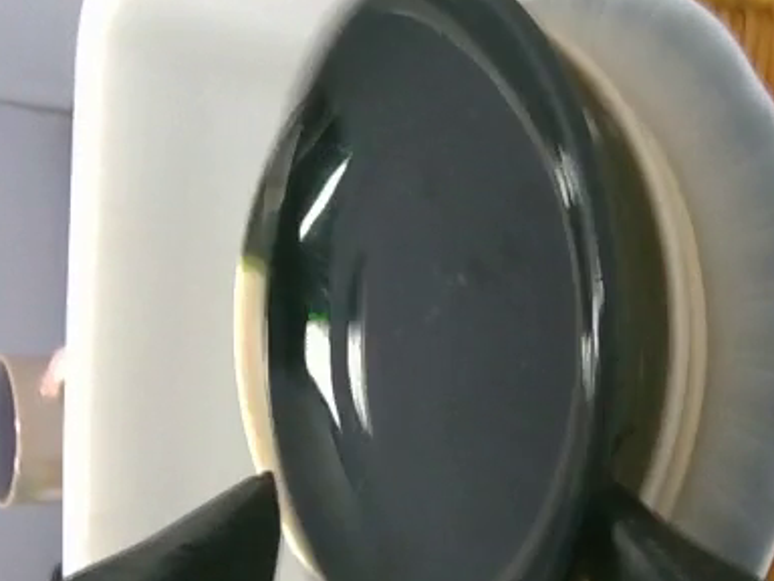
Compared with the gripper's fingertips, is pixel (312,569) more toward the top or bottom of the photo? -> Bottom.
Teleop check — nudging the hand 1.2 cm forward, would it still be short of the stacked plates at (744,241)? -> Yes.
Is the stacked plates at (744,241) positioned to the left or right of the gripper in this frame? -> Right.
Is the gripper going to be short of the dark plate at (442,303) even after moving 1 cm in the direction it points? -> Yes.
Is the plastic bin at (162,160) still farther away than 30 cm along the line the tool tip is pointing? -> No.
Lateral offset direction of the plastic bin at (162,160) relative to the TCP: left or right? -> Left.
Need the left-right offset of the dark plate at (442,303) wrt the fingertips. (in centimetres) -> 0.2 cm right.
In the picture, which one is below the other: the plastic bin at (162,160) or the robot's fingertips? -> The robot's fingertips.
